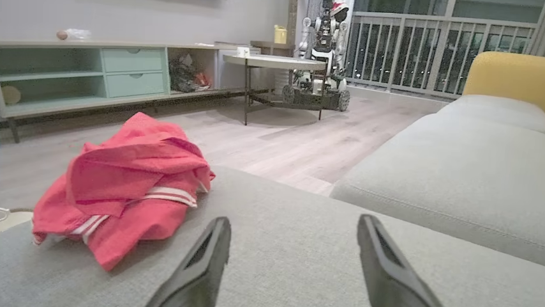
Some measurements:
### What distance separates the spot at (318, 151) from the camera?
A. 1.186 metres B. 1.929 metres
B

### Next, the distance between the spot at (222, 6) and the spot at (410, 191).
A. 0.910 metres B. 1.610 metres C. 2.846 metres
C

### depth from camera for the spot at (388, 187)
A. 0.632 metres B. 0.362 metres
A

### What distance separates the spot at (410, 191) from the camera?
A. 1.160 metres B. 0.613 metres
B

### Next: depth of the spot at (222, 6) minus depth of the spot at (401, 203).
A. 4.268 metres B. 2.410 metres C. 1.361 metres D. 7.557 metres
B

